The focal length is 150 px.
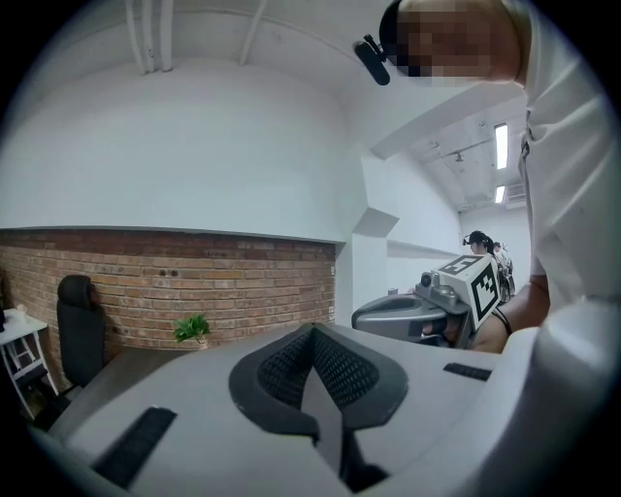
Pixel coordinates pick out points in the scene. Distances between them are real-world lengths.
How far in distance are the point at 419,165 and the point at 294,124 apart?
99.07 inches

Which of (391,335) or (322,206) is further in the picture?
(322,206)

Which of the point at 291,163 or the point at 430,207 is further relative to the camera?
the point at 430,207

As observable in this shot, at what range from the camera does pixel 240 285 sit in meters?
0.813

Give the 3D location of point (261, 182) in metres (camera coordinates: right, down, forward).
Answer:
(-0.285, -0.394, 0.793)

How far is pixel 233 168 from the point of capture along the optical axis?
28.34 inches

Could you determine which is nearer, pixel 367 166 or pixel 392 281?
pixel 367 166

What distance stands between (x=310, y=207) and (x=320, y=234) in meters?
0.192

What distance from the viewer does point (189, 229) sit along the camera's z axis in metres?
0.613

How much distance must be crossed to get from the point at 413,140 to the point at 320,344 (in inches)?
55.10

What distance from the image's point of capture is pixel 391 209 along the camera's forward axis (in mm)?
1002

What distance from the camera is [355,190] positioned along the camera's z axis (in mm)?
957

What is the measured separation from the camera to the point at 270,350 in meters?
0.068

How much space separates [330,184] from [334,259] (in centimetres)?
58.0

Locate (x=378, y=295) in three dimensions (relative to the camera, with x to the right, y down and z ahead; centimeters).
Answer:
(54.2, 36.8, 105.9)

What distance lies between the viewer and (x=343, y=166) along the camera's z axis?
1.051m

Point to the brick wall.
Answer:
[147, 281]

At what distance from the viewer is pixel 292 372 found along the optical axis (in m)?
0.077
